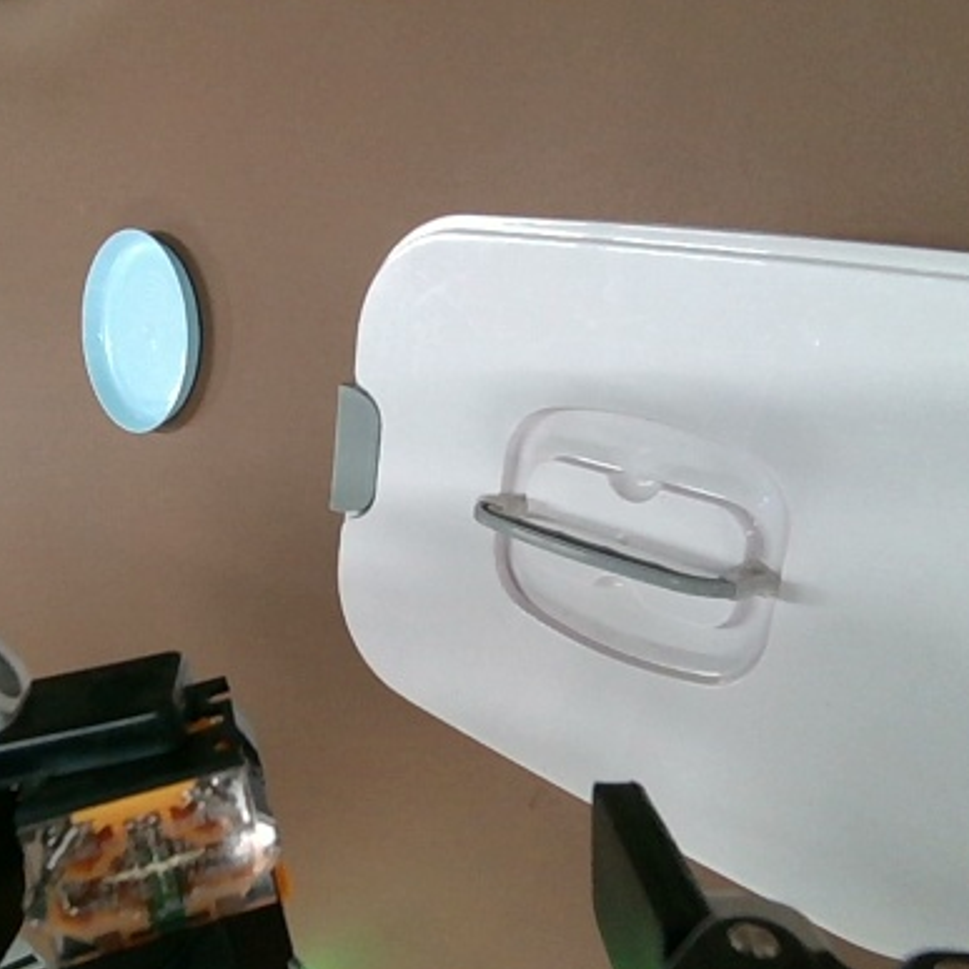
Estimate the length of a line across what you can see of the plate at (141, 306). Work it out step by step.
True size ≈ 18.3 cm
Edge pixels: (142, 231), (142, 431)
Size in pixels = 431 - 231 = 200 px
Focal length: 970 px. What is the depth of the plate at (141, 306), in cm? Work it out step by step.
Depth = focal length × true size / size in pixels = 970 × 18.3 / 200 = 88.8 cm
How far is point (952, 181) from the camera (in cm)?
42.3
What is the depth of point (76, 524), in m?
1.058
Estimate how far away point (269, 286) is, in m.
0.775
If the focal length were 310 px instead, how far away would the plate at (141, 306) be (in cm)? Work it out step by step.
Depth = focal length × true size / size in pixels = 310 × 18.3 / 200 = 28.4 cm
